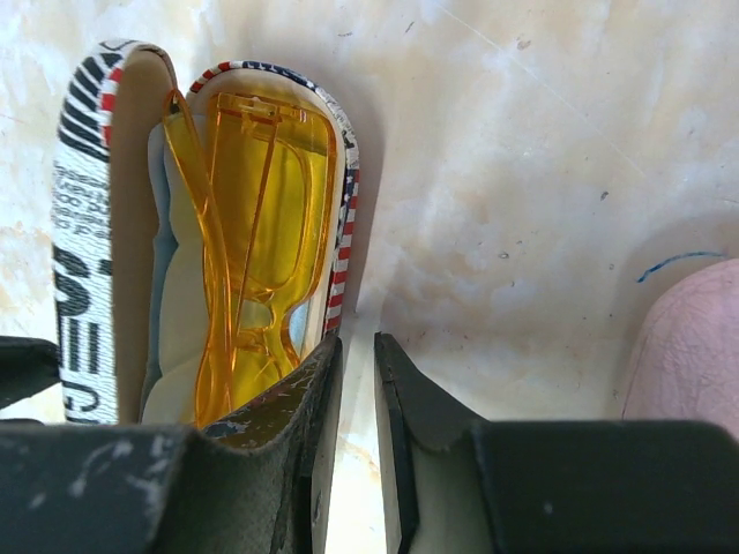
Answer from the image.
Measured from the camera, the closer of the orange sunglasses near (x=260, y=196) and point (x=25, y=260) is the orange sunglasses near (x=260, y=196).
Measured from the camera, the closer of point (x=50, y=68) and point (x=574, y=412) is point (x=574, y=412).
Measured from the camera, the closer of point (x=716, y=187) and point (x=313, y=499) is point (x=313, y=499).
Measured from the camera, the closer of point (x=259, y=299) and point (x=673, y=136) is point (x=673, y=136).
